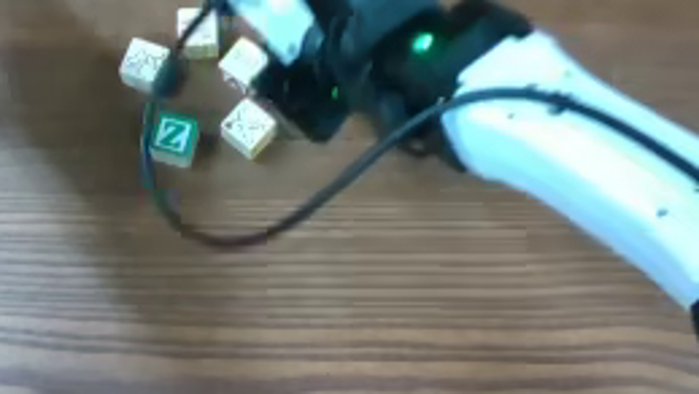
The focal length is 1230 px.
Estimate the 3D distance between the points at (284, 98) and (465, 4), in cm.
17.7
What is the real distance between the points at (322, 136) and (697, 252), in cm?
34.6
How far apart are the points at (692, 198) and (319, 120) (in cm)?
32.9
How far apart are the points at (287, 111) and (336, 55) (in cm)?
6.6
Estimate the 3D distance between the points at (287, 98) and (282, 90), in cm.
0.6
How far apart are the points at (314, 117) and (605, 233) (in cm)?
27.4
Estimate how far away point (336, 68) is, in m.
0.725
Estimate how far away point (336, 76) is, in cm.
73.4
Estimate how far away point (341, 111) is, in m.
0.787
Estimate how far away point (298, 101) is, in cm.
77.6
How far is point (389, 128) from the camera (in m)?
0.624
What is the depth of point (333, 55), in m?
0.725
